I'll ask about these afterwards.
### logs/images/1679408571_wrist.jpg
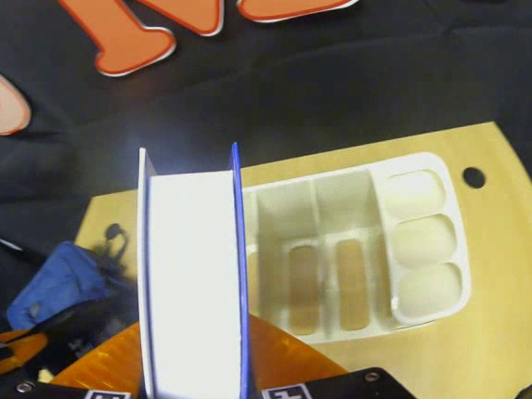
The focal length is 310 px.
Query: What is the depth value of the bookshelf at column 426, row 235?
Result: 371 mm
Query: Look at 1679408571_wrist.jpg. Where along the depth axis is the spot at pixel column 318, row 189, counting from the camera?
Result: 453 mm
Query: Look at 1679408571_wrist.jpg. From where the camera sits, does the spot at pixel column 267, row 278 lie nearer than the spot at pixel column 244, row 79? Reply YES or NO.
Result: NO
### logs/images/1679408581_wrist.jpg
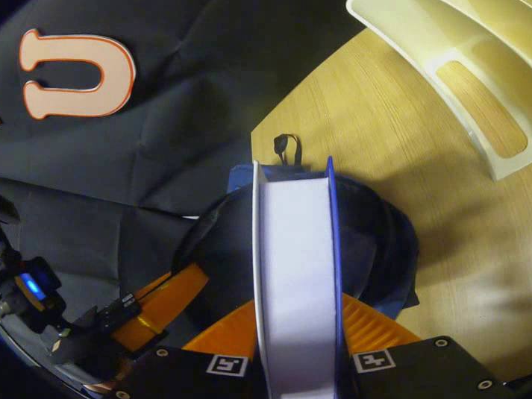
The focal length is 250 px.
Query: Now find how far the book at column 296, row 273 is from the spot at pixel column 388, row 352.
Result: 62 mm
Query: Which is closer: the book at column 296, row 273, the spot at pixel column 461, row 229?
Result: the book at column 296, row 273
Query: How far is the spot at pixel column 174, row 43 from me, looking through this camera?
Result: 347 mm
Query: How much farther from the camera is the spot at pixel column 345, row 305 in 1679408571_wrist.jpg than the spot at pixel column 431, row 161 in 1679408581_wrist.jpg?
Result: 223 mm
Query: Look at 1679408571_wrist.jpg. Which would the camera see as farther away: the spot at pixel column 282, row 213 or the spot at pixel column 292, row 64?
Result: the spot at pixel column 282, row 213
